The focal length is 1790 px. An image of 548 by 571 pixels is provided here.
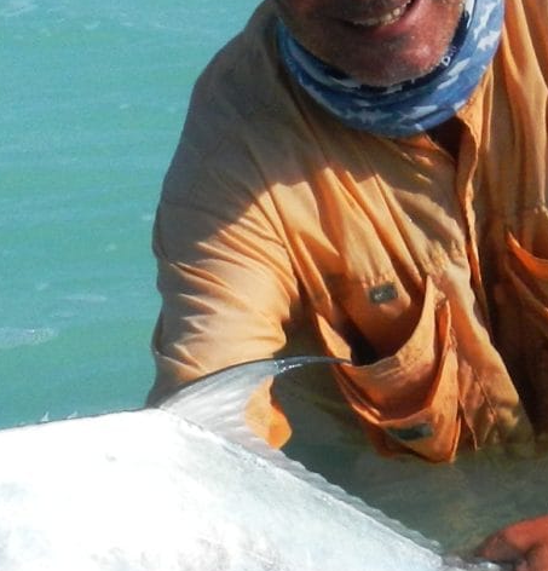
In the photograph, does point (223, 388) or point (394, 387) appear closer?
point (223, 388)

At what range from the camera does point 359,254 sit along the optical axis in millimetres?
3374

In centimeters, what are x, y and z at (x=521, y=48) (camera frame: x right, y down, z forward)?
(45, -43, 330)

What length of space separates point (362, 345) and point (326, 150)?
16.6 inches

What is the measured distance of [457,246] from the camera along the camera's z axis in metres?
3.40

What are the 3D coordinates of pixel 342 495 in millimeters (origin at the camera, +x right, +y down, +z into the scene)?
(113, 344, 2937)

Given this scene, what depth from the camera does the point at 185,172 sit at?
11.1 ft

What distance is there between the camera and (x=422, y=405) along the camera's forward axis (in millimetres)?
3520

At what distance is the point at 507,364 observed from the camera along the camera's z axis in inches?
144

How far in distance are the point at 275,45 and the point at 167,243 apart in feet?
1.45

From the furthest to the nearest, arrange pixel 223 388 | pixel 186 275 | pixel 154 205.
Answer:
pixel 154 205 > pixel 186 275 > pixel 223 388

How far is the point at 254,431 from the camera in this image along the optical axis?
299cm

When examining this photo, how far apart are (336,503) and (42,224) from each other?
314 cm

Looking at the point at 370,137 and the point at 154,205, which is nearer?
the point at 370,137

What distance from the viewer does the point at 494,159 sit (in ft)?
11.0

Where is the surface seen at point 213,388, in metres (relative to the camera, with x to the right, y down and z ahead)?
(-0.09, 0.16, 2.76)

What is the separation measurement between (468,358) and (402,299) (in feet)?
0.66

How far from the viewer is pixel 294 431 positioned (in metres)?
3.85

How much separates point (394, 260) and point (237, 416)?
716 mm

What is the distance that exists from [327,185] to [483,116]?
315 mm

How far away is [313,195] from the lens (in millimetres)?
3355

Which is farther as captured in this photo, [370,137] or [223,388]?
[370,137]

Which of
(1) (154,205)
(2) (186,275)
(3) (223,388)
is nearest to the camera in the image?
(3) (223,388)
